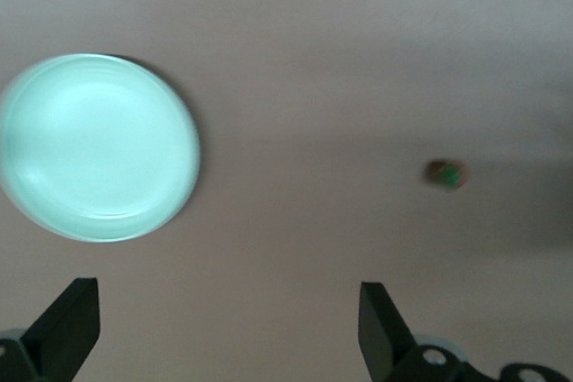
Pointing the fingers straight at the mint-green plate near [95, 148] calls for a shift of 16.0 cm to the left and 2.6 cm up.
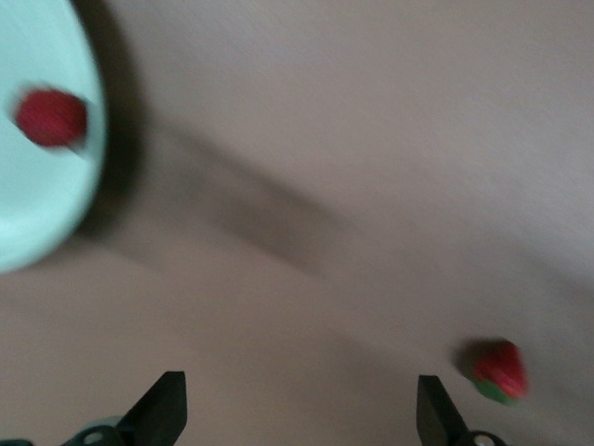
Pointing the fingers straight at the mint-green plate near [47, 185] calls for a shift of 14.7 cm to the left and 9.2 cm up.
